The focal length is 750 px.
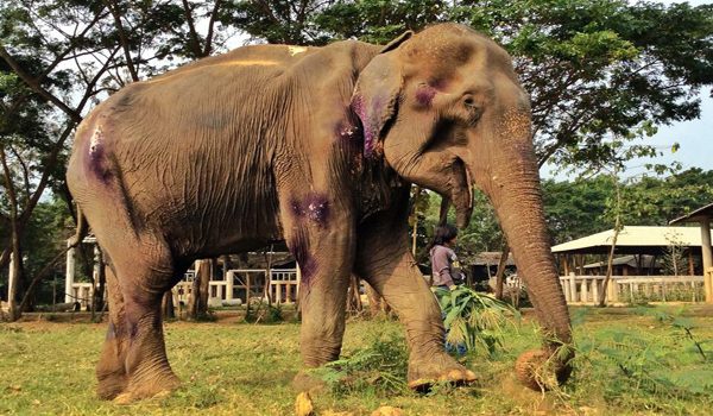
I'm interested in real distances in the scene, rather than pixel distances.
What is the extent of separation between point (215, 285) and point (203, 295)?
1196cm

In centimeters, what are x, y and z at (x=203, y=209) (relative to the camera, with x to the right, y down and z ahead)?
(-115, 1, 561)

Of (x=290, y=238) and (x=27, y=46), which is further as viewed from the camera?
(x=27, y=46)

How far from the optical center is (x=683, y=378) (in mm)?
4355

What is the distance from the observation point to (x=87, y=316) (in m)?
20.8

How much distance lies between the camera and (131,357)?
5.50 meters

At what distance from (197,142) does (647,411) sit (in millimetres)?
3545

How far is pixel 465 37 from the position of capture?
16.0 feet

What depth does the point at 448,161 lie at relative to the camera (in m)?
4.77

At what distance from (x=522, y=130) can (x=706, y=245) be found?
76.7 feet

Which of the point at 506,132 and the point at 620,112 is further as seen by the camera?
the point at 620,112

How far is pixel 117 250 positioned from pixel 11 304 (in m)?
15.9

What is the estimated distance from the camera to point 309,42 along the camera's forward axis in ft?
51.5

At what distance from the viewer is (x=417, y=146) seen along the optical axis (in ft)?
15.8

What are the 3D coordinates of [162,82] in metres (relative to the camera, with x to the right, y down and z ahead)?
(-1.56, -1.01, 5.98)

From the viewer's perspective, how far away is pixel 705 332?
1159cm

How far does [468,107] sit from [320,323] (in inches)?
67.0

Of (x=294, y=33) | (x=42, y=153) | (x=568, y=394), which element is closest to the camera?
(x=568, y=394)

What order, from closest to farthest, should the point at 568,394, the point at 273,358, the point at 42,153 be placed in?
the point at 568,394, the point at 273,358, the point at 42,153

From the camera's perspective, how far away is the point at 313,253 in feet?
16.4

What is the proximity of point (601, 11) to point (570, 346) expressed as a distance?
1146 centimetres

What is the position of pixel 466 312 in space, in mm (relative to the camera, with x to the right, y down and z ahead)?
(823, 779, 5586)

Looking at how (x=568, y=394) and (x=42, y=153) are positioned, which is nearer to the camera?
(x=568, y=394)
